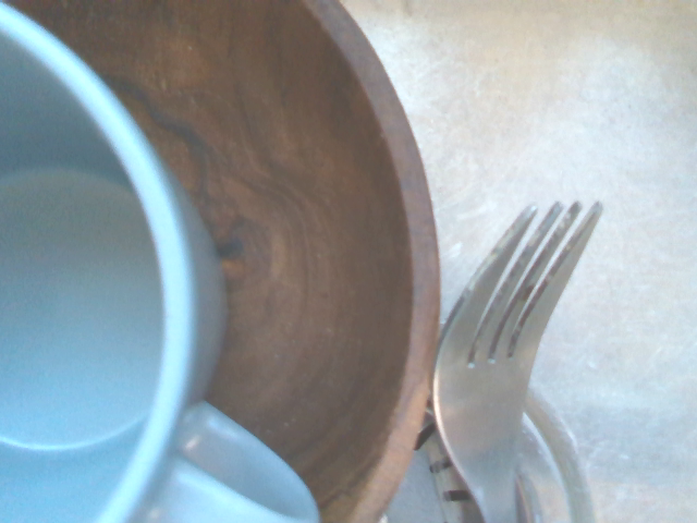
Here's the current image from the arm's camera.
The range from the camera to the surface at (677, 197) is 215 mm.
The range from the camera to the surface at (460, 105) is 217 mm.
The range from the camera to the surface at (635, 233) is 215 mm.
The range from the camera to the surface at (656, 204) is 215 mm.
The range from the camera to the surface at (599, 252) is 215 mm.
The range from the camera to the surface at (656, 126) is 216 mm.
